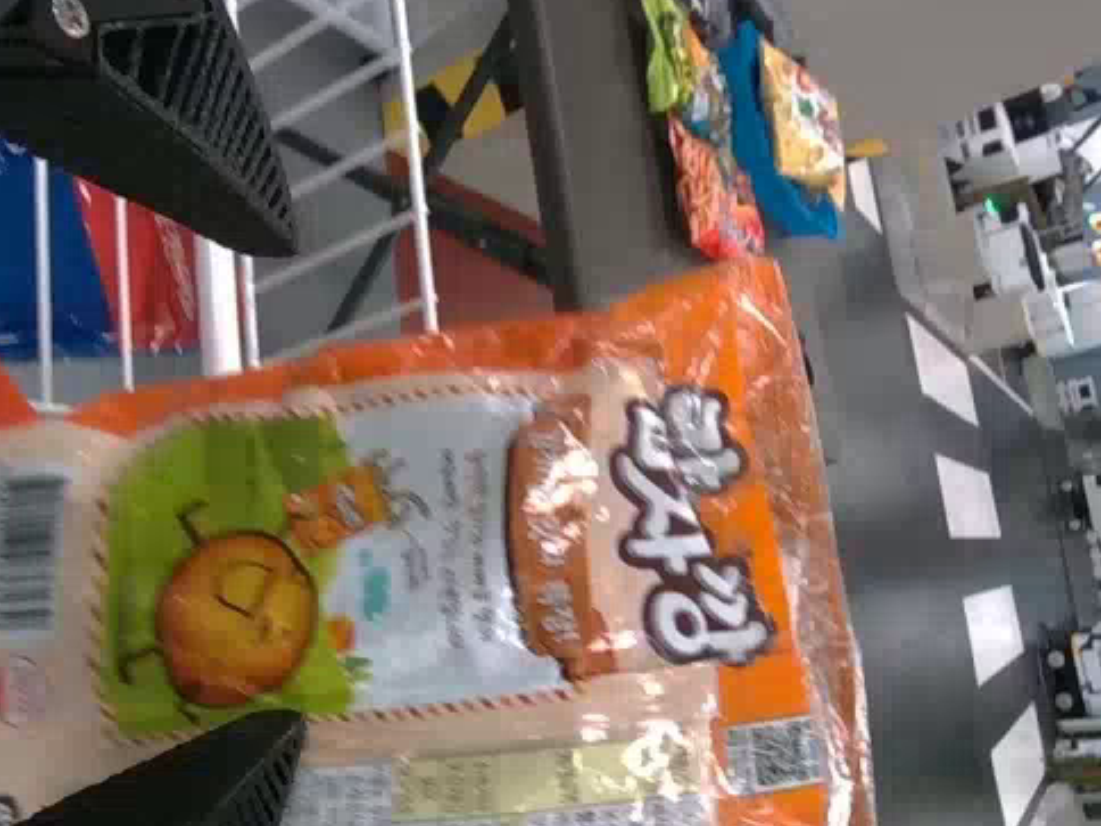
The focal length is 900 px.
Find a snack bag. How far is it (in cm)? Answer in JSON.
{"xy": [799, 108], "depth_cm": 125.5}
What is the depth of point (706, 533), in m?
0.19
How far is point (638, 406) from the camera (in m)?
0.19
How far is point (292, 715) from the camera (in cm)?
17.0
